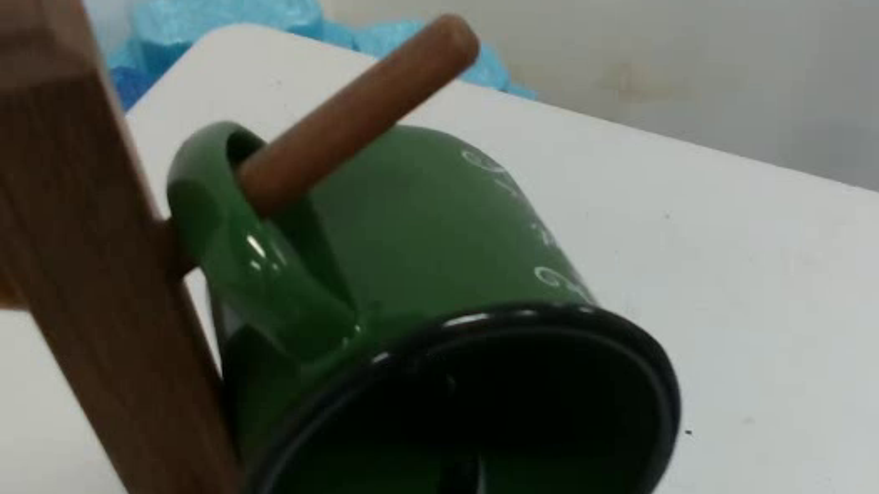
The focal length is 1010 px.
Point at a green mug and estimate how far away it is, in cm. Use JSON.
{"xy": [406, 321], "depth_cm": 16.6}
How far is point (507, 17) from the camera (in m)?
1.048
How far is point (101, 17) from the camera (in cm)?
75.9
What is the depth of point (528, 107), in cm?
61.7
